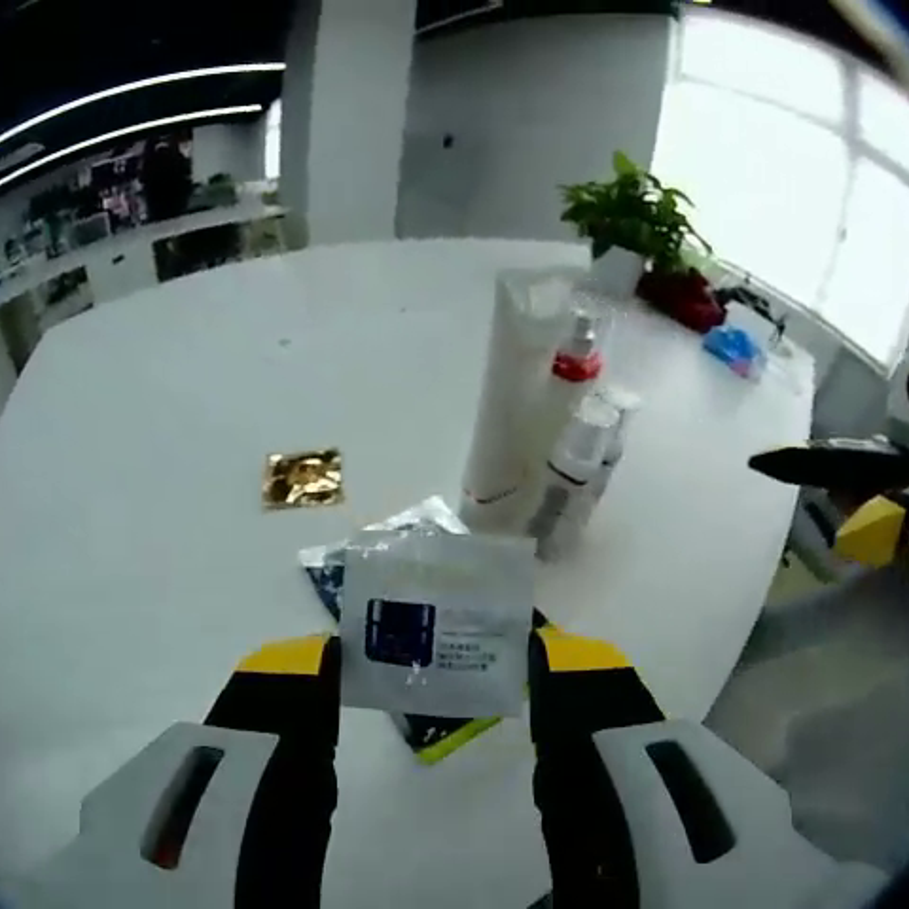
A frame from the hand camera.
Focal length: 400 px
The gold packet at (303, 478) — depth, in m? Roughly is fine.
0.32 metres
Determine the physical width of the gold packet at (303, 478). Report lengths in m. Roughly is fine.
0.07 metres
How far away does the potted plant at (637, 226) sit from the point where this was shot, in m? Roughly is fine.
0.68 metres
